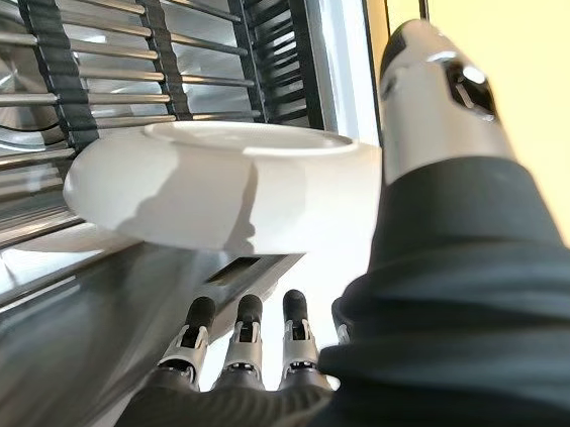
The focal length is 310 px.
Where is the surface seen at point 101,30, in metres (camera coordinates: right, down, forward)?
(-0.122, -0.121, 0.203)

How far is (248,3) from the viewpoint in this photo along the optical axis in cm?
31.3

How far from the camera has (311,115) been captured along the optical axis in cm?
32.6

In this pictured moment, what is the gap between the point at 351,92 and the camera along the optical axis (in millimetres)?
352

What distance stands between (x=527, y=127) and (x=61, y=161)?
1.456ft

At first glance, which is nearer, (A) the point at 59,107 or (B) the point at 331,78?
(A) the point at 59,107

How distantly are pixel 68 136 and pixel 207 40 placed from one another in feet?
0.539

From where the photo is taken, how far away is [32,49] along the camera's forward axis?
0.558 ft

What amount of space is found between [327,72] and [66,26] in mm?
235

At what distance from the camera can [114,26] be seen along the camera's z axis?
0.689 ft

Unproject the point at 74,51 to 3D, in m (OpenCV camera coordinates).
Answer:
(-0.131, -0.100, 0.188)

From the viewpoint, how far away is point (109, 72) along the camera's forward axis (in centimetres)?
20.9

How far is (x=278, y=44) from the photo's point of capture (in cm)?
32.0

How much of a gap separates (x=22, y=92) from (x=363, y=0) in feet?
1.162

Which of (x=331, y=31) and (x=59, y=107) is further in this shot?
(x=331, y=31)

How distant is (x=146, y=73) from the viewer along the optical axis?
231mm
